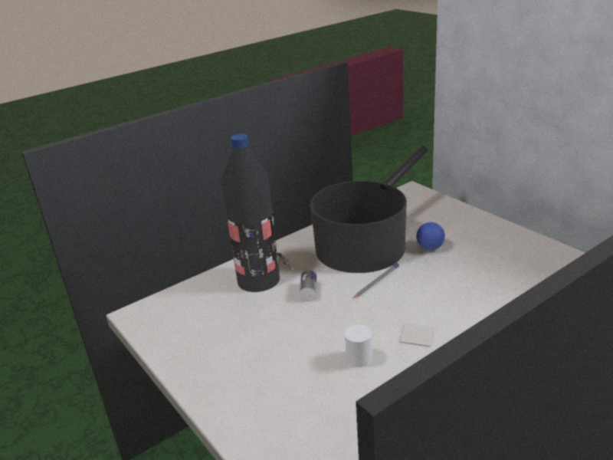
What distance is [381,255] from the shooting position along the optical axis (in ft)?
4.081

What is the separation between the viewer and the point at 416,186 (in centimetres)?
158.1

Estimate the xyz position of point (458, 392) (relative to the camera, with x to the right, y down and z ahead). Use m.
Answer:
(0.128, 0.137, 0.520)

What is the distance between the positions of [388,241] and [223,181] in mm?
352

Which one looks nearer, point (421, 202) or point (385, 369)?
point (385, 369)

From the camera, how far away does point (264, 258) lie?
1.194 meters

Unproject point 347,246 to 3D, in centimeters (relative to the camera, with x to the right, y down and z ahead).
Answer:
(8.2, 3.3, 122.8)

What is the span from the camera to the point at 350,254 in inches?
48.70

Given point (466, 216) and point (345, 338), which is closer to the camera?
point (345, 338)

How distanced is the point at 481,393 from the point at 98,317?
1.144 metres

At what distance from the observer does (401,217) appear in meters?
1.238

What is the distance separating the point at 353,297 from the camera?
1.178 m

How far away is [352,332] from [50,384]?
1371 mm

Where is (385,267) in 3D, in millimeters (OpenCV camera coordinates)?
(161, 76, 1262)

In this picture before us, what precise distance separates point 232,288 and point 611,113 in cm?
82.3

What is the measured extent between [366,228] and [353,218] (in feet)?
0.692

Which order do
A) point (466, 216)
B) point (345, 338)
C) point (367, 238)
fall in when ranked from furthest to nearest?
point (466, 216), point (367, 238), point (345, 338)

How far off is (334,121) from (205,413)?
3.239 ft

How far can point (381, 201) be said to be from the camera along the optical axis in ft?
4.493

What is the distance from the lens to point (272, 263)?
1213 millimetres

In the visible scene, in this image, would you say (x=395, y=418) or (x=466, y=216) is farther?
(x=466, y=216)

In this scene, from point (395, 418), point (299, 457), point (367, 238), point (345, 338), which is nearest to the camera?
point (395, 418)

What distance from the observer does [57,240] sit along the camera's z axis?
4.433ft
